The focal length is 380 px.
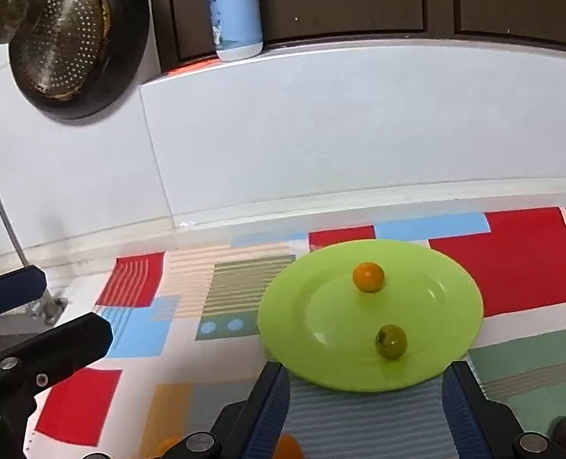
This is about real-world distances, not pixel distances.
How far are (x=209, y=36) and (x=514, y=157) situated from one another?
0.45 meters

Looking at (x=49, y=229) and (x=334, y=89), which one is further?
(x=49, y=229)

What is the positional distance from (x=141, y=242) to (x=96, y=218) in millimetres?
87

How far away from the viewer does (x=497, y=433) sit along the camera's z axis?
2.60 inches

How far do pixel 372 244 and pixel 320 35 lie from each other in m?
0.28

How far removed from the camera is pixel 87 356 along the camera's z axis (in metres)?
0.13

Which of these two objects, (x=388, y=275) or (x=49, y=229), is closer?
(x=388, y=275)

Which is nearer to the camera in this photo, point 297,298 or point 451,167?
point 297,298

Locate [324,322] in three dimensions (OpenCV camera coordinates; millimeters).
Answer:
(40, 91, 359)

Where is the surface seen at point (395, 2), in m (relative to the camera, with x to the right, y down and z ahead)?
(0.129, -0.304, 0.419)

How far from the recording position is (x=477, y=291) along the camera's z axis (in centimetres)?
32.9

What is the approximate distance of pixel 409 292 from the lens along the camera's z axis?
0.37 meters

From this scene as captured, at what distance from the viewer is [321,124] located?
445 millimetres

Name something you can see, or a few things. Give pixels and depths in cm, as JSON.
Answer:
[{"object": "patchwork multicolour cloth", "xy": [544, 338], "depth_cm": 28.0}, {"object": "small orange fruit", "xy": [367, 277], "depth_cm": 37.3}, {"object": "small green fruit", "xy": [390, 341], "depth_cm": 29.0}]

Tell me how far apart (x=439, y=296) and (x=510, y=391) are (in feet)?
0.42

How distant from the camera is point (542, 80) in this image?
382 mm

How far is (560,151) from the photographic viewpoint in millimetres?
426

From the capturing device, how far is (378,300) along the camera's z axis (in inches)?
14.62
